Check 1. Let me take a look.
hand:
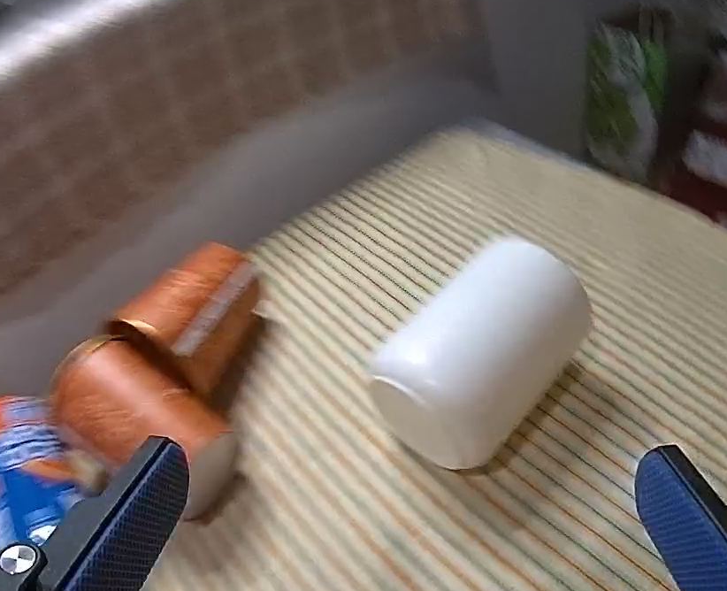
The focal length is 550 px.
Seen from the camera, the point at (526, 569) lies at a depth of 21 centimetres.
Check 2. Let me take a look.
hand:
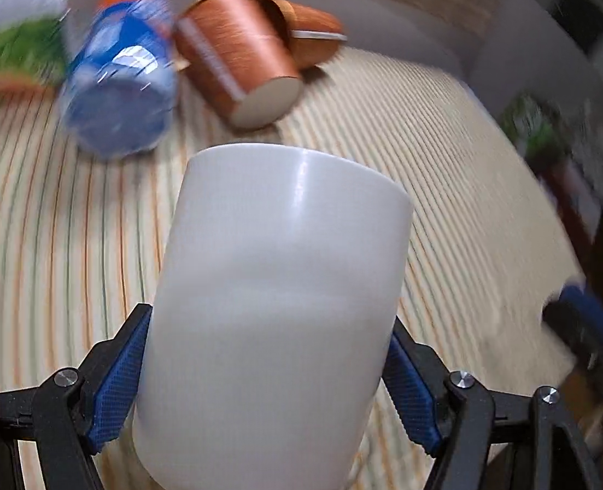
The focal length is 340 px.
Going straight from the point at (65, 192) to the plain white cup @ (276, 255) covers 15 centimetres.
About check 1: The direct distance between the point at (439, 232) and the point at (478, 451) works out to 19 centimetres.
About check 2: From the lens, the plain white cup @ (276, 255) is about 6 centimetres away.
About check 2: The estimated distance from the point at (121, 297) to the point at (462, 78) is 64 centimetres.
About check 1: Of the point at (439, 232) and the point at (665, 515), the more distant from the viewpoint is the point at (439, 232).
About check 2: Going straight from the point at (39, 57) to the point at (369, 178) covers 21 centimetres.
